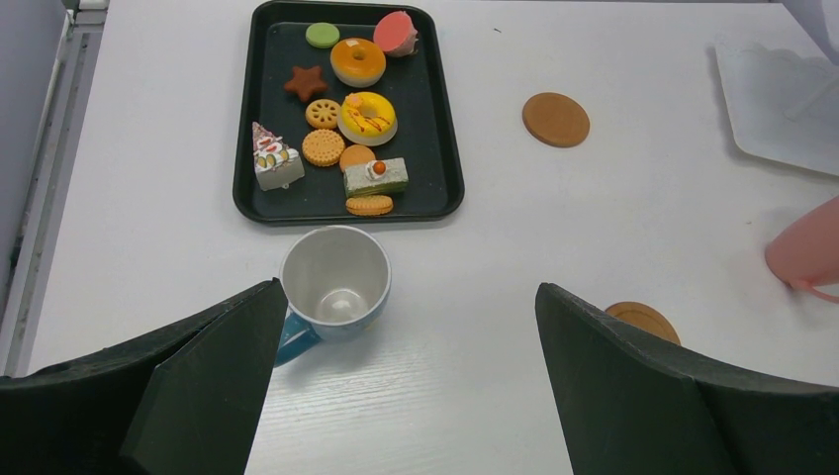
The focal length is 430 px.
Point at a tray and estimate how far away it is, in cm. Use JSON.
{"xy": [307, 203], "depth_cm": 45.8}
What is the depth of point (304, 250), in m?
0.336
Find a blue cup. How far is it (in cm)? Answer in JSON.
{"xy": [336, 264], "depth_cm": 37.2}
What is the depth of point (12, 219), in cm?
43.9
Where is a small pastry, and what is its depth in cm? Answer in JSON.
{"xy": [356, 56], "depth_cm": 53.3}
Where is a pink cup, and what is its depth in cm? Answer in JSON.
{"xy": [802, 252], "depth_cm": 45.5}
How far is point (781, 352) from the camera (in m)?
0.452
